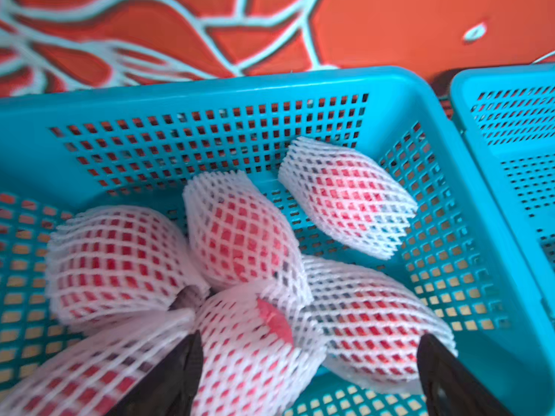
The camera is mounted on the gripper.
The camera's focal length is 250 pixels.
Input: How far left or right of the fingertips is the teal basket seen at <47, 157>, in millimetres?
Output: Around 204 millimetres left.
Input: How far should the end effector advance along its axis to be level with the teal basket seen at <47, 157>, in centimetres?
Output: 12.6 centimetres in the pointing direction.
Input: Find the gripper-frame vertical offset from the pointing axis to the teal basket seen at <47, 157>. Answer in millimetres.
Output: The gripper should go 31 millimetres up.
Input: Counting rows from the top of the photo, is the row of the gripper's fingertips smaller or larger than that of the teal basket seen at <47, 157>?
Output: The row number is larger for the gripper's fingertips.
